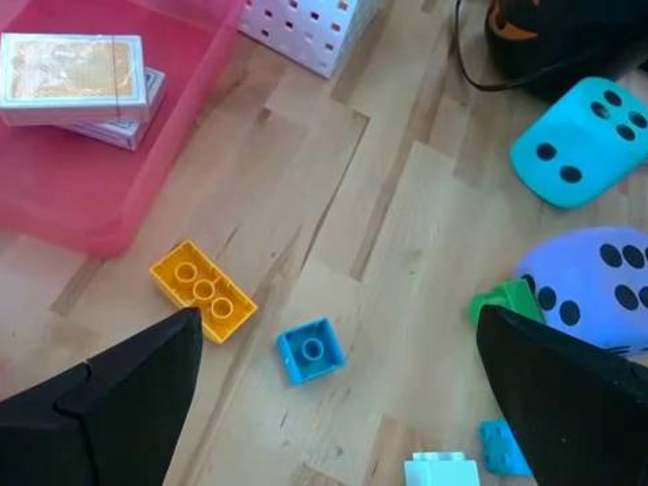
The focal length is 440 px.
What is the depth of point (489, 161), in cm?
40.6
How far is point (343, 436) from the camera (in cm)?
27.4
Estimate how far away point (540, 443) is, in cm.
8.3
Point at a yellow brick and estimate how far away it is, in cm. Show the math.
Position in the image: (204, 289)
Endpoints: (166, 256), (238, 328)
Size in pixels = √((238 − 166)² + (328 − 256)²) = 102 px
Actual size ≈ 6.5 cm
Depth = focal length × actual size ÷ size in pixels = 440 × 6.5 ÷ 102 = 28.0 cm
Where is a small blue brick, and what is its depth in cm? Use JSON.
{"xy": [311, 353], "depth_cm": 27.9}
